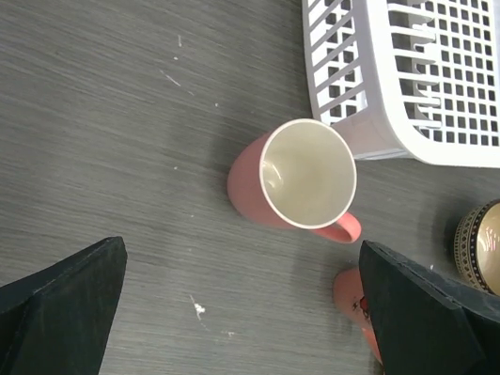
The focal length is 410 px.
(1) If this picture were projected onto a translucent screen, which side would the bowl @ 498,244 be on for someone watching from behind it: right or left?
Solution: left
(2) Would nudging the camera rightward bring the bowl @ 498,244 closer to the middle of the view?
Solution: yes
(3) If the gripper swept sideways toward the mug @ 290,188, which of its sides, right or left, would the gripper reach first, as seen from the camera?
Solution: left
